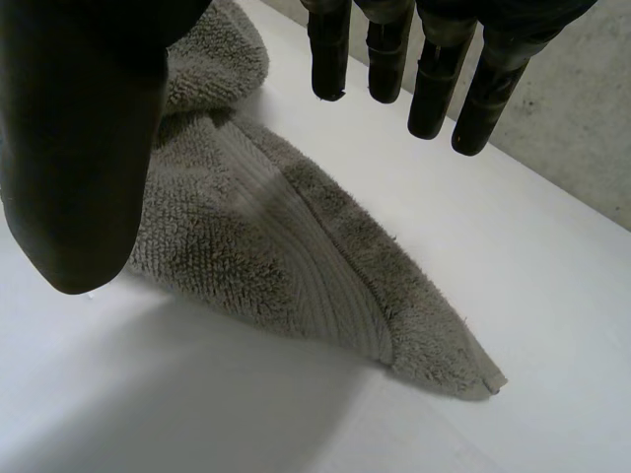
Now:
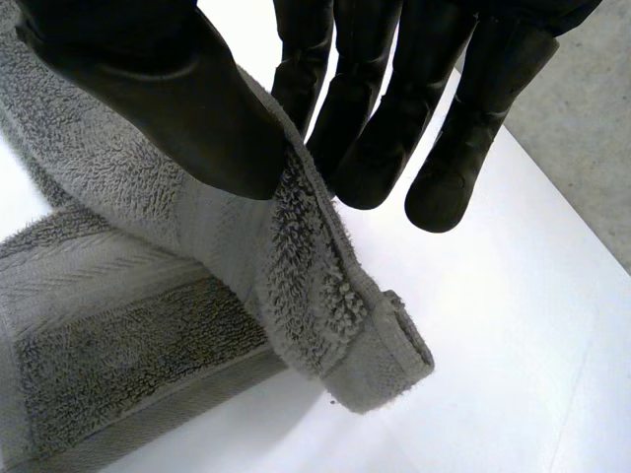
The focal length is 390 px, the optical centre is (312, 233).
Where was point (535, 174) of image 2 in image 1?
[578, 205]
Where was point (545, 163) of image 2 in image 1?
[581, 192]
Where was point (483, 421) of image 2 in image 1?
out of view
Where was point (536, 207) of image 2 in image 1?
[602, 238]
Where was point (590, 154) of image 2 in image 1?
[628, 172]
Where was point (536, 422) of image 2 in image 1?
out of view
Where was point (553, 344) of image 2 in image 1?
out of view
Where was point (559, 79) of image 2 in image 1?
[569, 107]
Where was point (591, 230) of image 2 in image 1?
out of view
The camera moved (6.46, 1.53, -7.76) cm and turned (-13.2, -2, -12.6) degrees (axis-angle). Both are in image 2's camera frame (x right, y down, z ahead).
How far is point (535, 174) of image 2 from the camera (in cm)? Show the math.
In image 1: (578, 205)
Lens distortion: small
Corrected for the turn = (578, 205) rotated by (13.2, 2, 12.6) degrees = (616, 175)
Shift in x = 616 − 535 = 81 px
Pixels from centre = 616 − 312 = 304 px
Depth = (focal length × move right − pixels from centre × move ahead) ÷ shift = (390 × 6.46 − 304 × (-7.76)) ÷ 81 = (2519.4 − (-2359.04)) ÷ 81 = 4878.44 ÷ 81 = 60.2 cm
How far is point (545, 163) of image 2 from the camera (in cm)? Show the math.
In image 1: (581, 192)
Lens distortion: small
Corrected for the turn = (581, 192) rotated by (13.2, 2, 12.6) degrees = (624, 162)
Shift in x = 624 − 545 = 79 px
Pixels from centre = 624 − 312 = 312 px
Depth = (focal length × move right − pixels from centre × move ahead) ÷ shift = (390 × 6.46 − 312 × (-7.76)) ÷ 79 = (2519.4 − (-2421.12)) ÷ 79 = 4940.52 ÷ 79 = 62.5 cm
